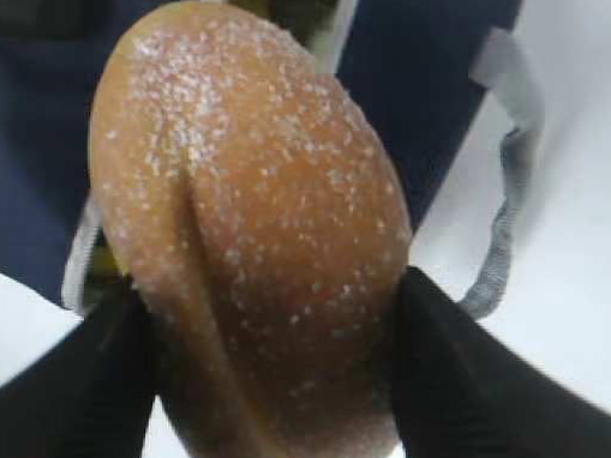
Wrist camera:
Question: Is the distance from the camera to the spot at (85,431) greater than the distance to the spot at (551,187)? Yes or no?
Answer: no

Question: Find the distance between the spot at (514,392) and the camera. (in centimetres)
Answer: approx. 7.8 cm

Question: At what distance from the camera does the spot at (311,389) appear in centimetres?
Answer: approx. 10.8 cm

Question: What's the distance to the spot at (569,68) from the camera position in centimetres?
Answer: approx. 35.7 cm

